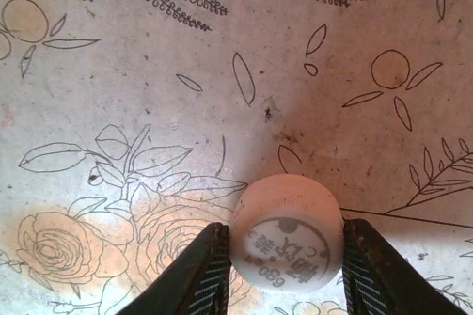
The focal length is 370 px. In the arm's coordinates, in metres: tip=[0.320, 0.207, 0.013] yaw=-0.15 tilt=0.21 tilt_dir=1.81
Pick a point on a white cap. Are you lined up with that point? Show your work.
White cap: pixel (287, 244)
Going straight down, the gripper lands at: (287, 238)
Gap right in the image: about 0.001 m
Gap up in the image: about 0.003 m
Image right, in the arm's axes = (cos(yaw), sin(yaw)) = (cos(-0.15), sin(-0.15)) = (0.989, -0.149)
Image up, in the arm's axes = (-sin(yaw), cos(yaw)) = (0.149, 0.989)
Move = gap right * image right + gap up * image up = 0.001 * (0.989, -0.149) + 0.003 * (0.149, 0.989) = (0.001, 0.003) m
Goal = tip + move = (0.320, 0.207) + (0.001, 0.003) = (0.321, 0.210) m
Length of the move = sqrt(0.001^2 + 0.003^2) = 0.003 m
Lined up (within 0.02 m)? 0.003 < 0.02, so yes
